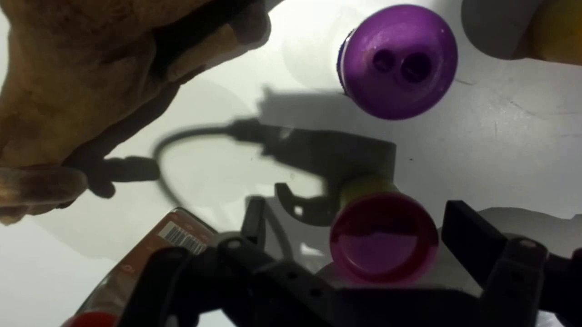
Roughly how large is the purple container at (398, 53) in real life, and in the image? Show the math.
Physical size ≈ 4.4 cm
Edges: (361, 23), (439, 101)
Apparent size = √((439 - 361)² + (101 - 23)²) = 110 px
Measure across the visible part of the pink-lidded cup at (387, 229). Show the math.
Physical size ≈ 4.8 cm
Edges: (331, 228), (436, 231)
Apparent size = √((436 - 331)² + (231 - 228)²) = 105 px
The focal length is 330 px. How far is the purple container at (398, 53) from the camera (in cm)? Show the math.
Distance from the camera = focal length · physical size / apparent size = 330 · 4.4 / 110 = 13.2 cm
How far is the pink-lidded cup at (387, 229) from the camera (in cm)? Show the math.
Distance from the camera = focal length · physical size / apparent size = 330 · 4.8 / 105 = 15.1 cm
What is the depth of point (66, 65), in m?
0.133
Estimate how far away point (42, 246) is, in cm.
24.4
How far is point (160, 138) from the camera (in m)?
0.212
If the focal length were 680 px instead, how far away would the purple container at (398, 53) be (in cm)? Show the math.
Distance from the camera = focal length · physical size / apparent size = 680 · 4.4 / 110 = 27.2 cm
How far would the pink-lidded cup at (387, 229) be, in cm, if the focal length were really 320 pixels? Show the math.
Distance from the camera = focal length · physical size / apparent size = 320 · 4.8 / 105 = 14.6 cm
